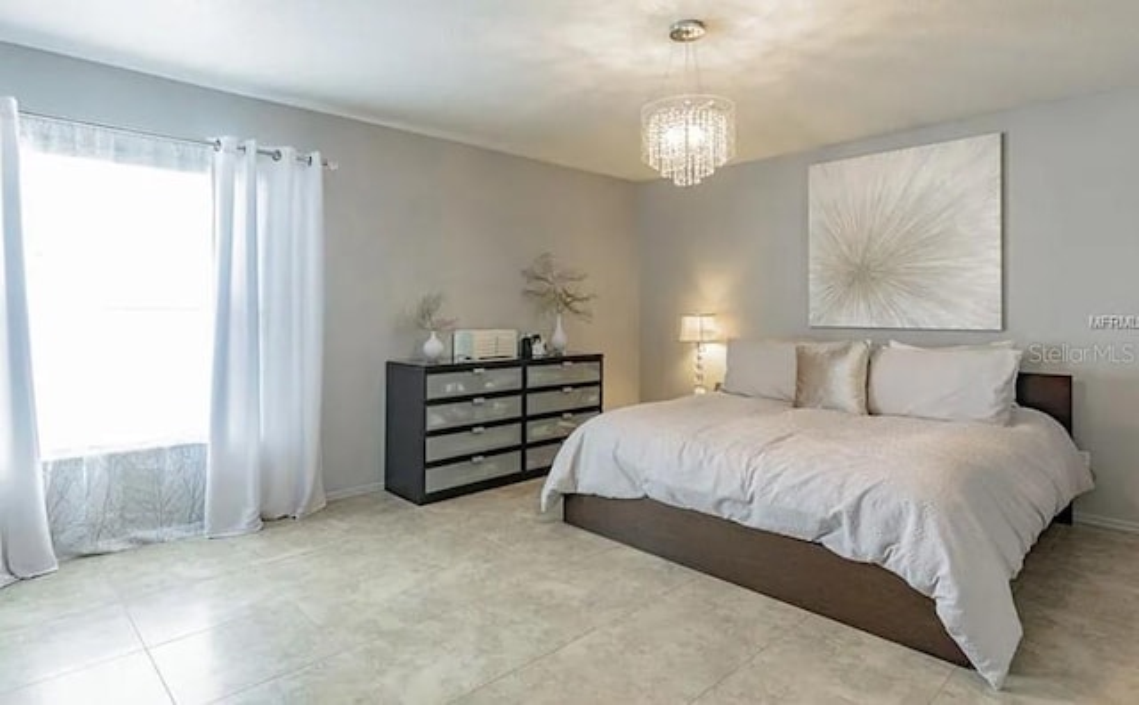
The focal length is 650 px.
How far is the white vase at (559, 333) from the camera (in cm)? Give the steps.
Edges: (562, 314), (553, 351)
True size ≈ 29.6 cm
Size in pixels = √((562 − 553)² + (351 − 314)²) = 38 px
Depth = focal length × true size ÷ size in pixels = 650 × 29.6 ÷ 38 = 506.3 cm
